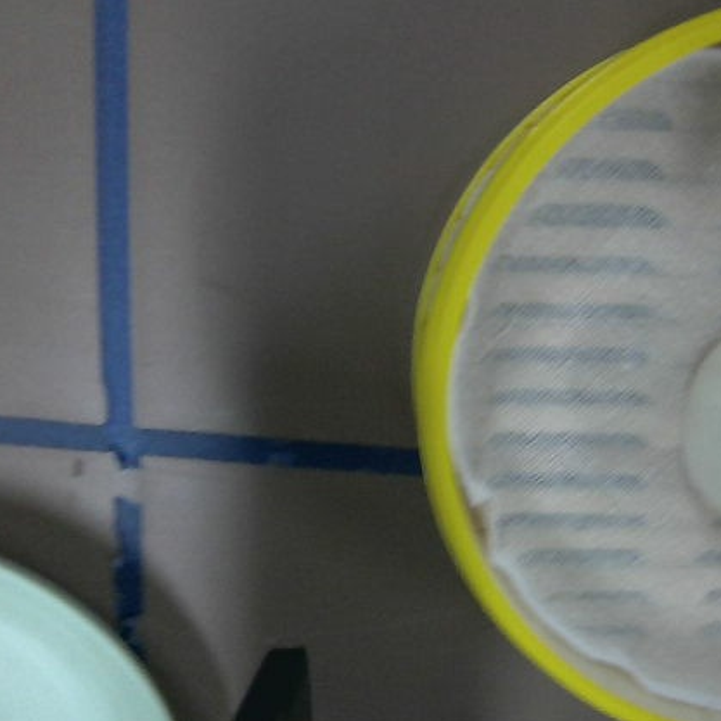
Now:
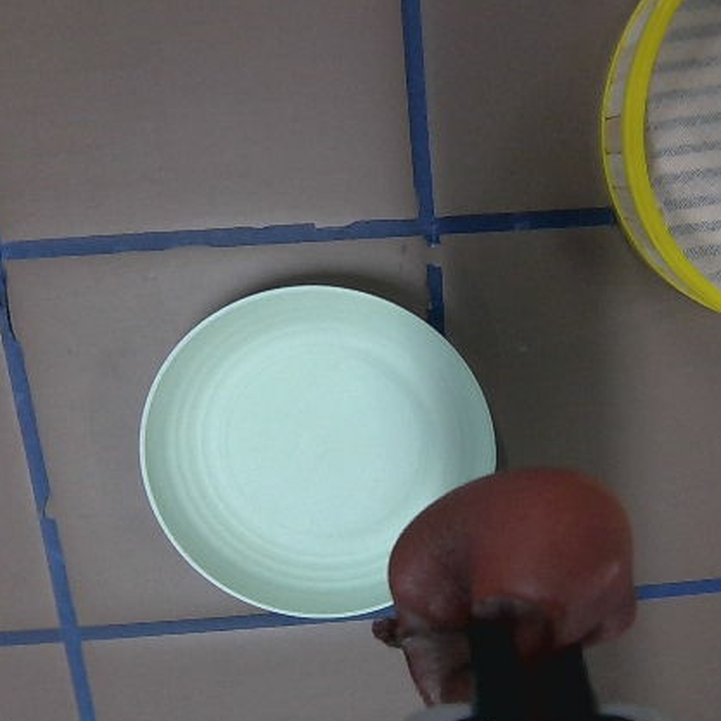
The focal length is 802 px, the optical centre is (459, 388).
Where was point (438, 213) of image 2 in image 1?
[140, 423]
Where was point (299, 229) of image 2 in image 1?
out of view
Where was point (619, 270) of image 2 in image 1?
[434, 547]
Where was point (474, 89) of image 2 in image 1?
[216, 236]
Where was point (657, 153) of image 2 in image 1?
[499, 397]
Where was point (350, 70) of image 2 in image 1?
[1, 175]
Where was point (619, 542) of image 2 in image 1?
out of view
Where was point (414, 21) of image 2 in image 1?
[118, 112]
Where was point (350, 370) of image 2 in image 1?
out of view
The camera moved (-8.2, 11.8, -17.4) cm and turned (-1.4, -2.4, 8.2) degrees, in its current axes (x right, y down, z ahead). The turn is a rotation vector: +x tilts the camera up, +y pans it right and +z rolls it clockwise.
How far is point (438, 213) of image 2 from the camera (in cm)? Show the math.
In image 1: (140, 423)
Lens distortion: small
Without the rotation = (140, 423) rotated by (1.4, 2.4, -8.2) degrees = (185, 445)
Disparity in x = 185 - 438 = -253 px
Pixels from centre = 185 - 459 = -274 px
Depth = (focal length * move right - pixels from centre * move ahead) / disparity = (802 * (-8.2) - (-274) * (-17.4)) / (-253) = (-6576.4 - 4767.6) / (-253) = -11344 / (-253) = 44.8 cm
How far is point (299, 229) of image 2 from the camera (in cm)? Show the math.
In image 1: out of view, so can't triangulate
Depth: about 44.6 cm
